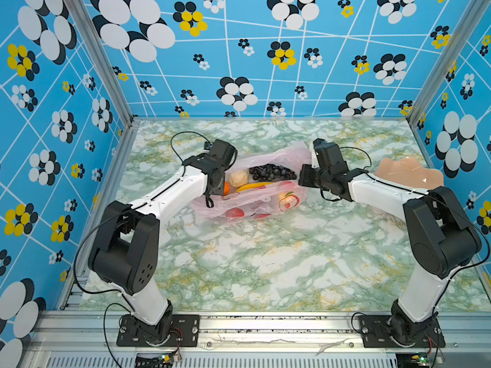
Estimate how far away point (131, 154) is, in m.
1.117
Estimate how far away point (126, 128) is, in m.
1.250
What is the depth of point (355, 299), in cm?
80.0
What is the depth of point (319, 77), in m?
1.116
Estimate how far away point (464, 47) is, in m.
0.970
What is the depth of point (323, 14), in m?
0.939
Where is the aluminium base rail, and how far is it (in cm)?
(334, 343), 73.3 cm
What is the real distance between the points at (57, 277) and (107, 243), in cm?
54.6
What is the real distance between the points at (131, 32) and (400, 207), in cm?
93.2
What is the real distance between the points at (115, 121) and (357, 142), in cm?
95.5
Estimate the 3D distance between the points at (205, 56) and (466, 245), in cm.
90.2
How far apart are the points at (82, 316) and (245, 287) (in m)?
0.434
